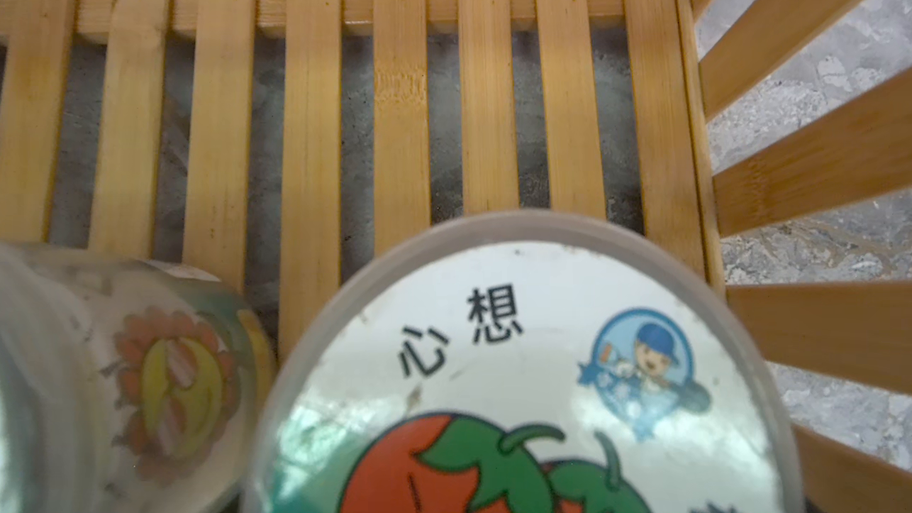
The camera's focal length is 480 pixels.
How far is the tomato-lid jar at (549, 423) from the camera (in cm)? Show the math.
True size ≈ 8.0 cm
Edges: (262, 423), (788, 423)
Size in the image = 788 - 262 = 526 px
Depth = focal length × true size / size in the image = 480 × 8.0 / 526 = 7.3 cm
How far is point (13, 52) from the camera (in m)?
0.17
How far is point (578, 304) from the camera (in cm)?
7.4
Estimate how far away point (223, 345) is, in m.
0.13
